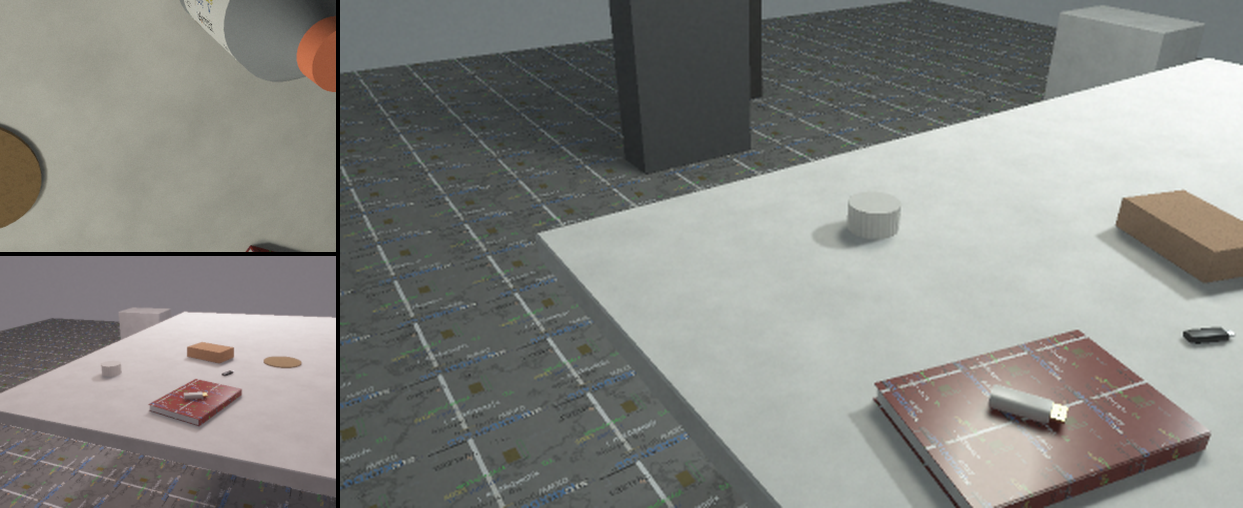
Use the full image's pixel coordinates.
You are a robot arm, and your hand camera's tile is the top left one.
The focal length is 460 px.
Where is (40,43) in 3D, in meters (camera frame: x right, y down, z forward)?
(-0.088, -0.057, 0.313)

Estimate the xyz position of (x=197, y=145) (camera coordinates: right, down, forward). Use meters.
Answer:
(0.025, 0.017, 0.391)

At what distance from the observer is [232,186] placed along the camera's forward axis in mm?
423

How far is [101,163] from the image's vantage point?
0.375 m

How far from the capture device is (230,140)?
39.6cm

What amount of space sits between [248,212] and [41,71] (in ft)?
0.779

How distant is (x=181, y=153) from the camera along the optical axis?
15.37 inches

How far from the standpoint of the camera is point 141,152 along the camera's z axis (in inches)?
14.93

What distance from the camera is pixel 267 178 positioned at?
1.409 feet

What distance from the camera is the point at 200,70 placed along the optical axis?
35.6cm

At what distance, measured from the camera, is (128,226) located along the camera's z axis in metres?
0.415

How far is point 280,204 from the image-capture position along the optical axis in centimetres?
45.0

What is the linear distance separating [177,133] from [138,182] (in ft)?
0.182

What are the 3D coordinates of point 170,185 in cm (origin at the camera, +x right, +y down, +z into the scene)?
(0.2, 5.2, 40.4)
